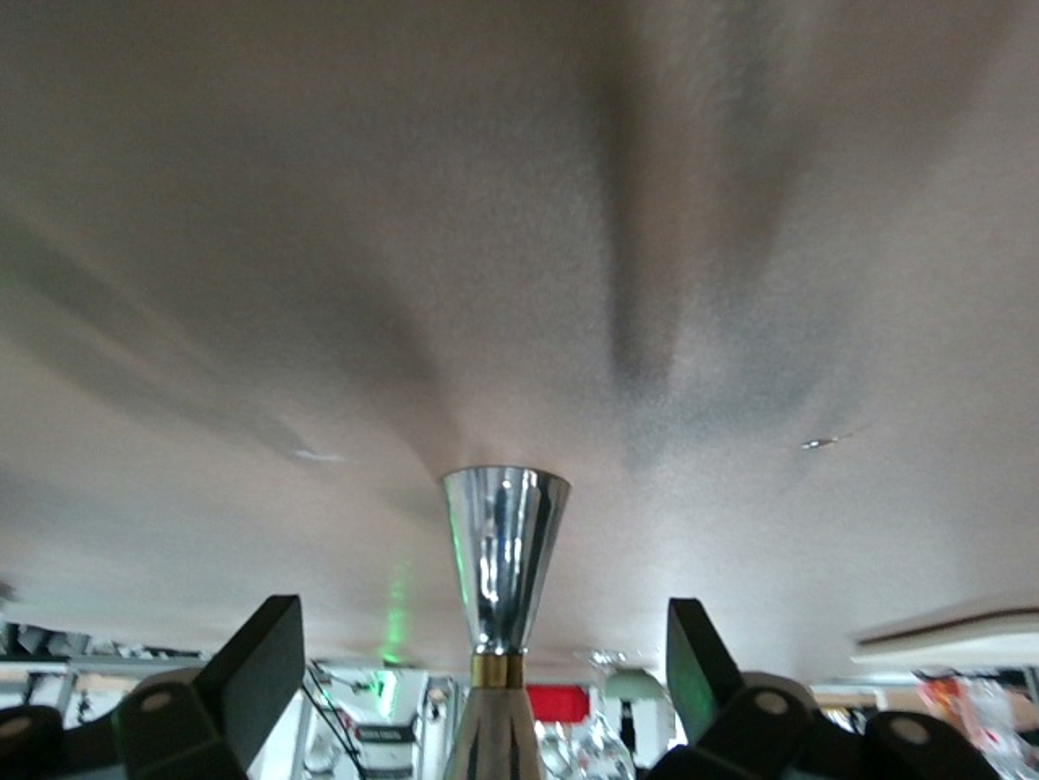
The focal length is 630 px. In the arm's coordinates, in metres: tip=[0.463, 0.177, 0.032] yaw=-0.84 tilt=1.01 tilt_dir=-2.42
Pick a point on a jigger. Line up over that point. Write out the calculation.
Jigger: at (504, 507)
Spot straight below the gripper: (487, 562)
Gap right in the image ≈ 0.005 m
Gap up in the image ≈ 0.005 m
Image right, in the arm's axes = (cos(yaw), sin(yaw)) = (cos(-0.84), sin(-0.84)) = (0.667, -0.745)
Image up, in the arm's axes = (-sin(yaw), cos(yaw)) = (0.745, 0.667)
Move = gap right · image right + gap up · image up = 0.005 · (0.667, -0.745) + 0.005 · (0.745, 0.667) = (0.007, 0.000) m
New position = tip + move = (0.463, 0.177) + (0.007, 0.000) = (0.470, 0.177) m
Distance to move = √(0.007² + 0.000²) = 0.007 m
Lined up to begin with (within 0.02 m)? 0.007 < 0.02, so yes
